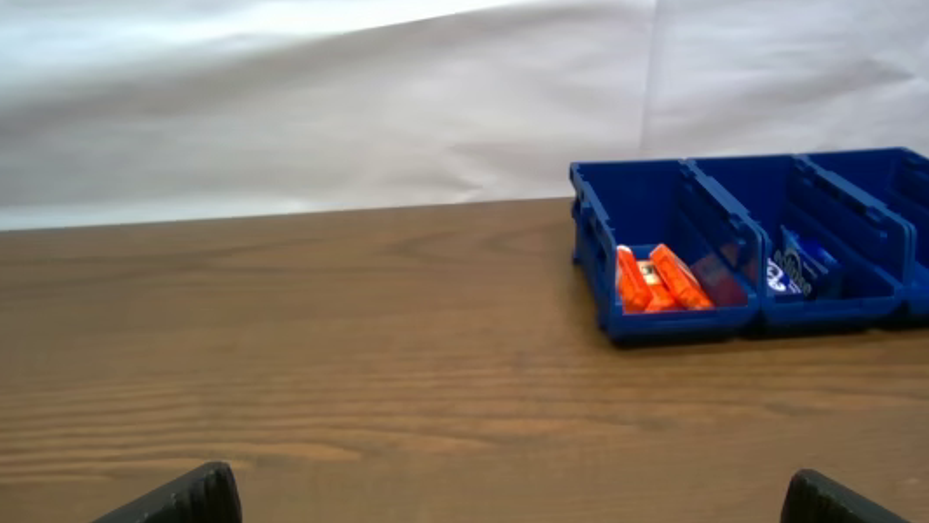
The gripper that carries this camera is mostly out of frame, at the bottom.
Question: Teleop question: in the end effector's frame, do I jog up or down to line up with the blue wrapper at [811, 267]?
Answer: down

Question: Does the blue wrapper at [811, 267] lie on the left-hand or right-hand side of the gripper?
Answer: right

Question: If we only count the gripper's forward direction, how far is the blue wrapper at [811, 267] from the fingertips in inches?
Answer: 12.6 inches

